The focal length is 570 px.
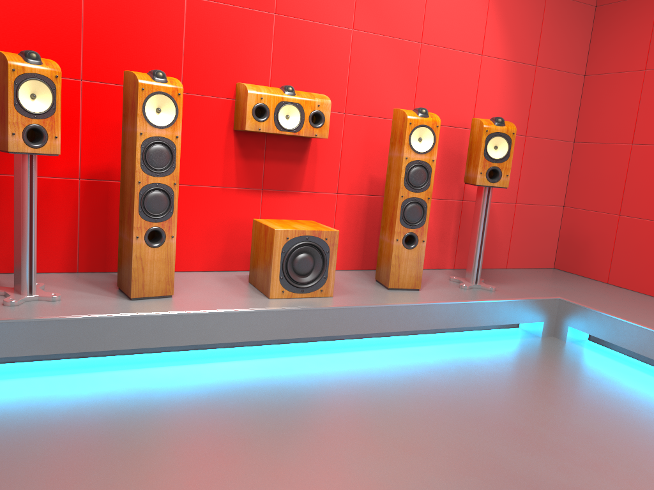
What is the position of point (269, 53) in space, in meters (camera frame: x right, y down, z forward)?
(-0.33, -1.10, 3.24)

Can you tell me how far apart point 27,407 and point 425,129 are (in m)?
2.33

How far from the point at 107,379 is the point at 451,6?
304 cm

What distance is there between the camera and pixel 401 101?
3.66 m

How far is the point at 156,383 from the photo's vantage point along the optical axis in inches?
92.4

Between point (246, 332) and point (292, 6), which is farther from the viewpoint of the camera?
point (292, 6)

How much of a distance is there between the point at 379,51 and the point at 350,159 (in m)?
0.70

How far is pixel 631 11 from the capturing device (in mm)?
3957

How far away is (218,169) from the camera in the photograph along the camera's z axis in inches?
128

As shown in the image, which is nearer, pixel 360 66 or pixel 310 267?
pixel 310 267

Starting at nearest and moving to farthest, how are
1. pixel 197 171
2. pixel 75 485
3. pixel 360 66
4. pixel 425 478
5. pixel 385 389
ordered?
pixel 75 485 < pixel 425 478 < pixel 385 389 < pixel 197 171 < pixel 360 66

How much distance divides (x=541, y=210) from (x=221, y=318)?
2.85m

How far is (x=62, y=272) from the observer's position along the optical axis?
2993 mm

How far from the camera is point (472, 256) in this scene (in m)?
3.56

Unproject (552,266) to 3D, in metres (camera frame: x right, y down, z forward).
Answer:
(1.80, 0.17, 4.53)

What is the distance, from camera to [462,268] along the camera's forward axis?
163 inches

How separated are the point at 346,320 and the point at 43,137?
1.61 metres

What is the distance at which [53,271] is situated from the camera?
297 cm

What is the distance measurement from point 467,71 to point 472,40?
201 millimetres

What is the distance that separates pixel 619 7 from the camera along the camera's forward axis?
4038mm

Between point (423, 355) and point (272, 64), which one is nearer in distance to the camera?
point (423, 355)

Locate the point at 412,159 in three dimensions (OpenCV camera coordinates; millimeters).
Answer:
(481, -481, 3174)

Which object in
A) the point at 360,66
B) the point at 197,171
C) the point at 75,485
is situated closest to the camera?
the point at 75,485
